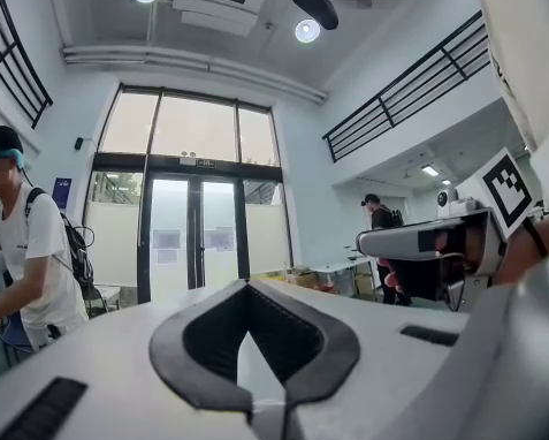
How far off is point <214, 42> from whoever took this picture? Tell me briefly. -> 8.5 feet from the camera.
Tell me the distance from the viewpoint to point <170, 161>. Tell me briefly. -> Estimated at 8.3 feet.
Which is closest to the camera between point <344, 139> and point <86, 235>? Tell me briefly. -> point <86, 235>
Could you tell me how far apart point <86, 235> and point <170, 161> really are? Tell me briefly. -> Looks like 6.1 feet.
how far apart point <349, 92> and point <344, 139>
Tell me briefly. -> 4.0 feet
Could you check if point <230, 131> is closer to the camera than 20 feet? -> yes
